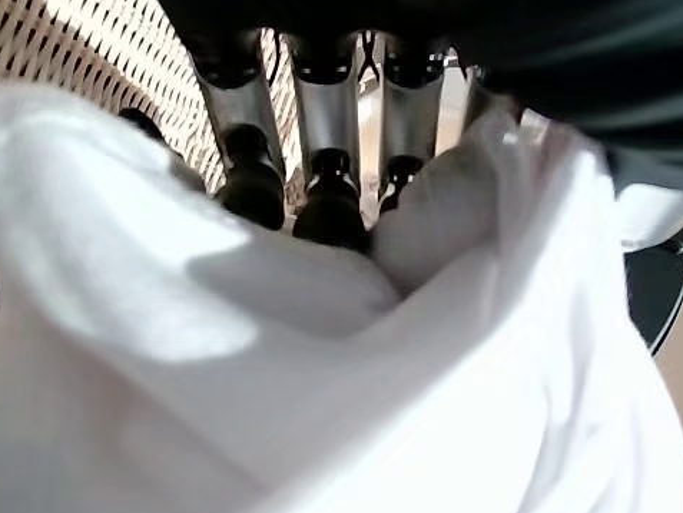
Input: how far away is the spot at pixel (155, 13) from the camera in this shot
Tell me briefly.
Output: It's roughly 25.5 cm from the lens.
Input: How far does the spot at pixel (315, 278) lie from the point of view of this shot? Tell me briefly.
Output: 9.3 cm from the camera.
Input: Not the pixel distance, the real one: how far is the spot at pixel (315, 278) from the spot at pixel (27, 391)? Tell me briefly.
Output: Straight line: 6.8 cm.
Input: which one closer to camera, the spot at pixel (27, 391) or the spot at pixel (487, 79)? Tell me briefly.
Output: Looks like the spot at pixel (487, 79).
